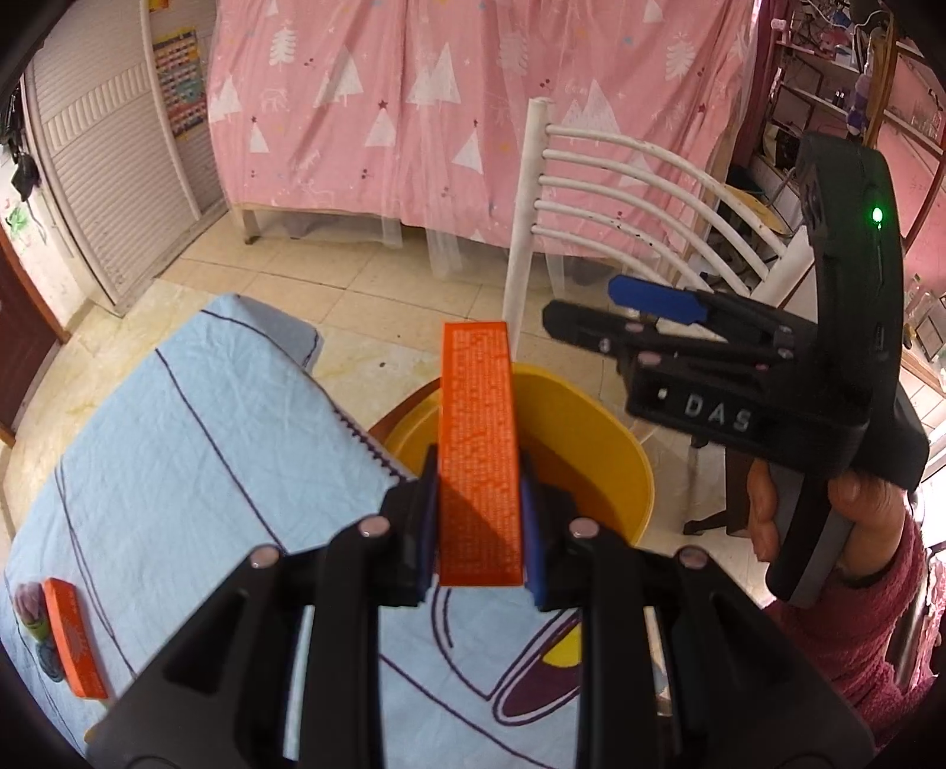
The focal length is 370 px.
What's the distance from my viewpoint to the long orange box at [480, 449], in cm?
10.6
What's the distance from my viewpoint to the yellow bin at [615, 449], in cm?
33.9
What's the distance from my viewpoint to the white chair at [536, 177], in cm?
40.7
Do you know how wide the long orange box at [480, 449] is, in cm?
2.4
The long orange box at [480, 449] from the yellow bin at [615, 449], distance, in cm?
27.4
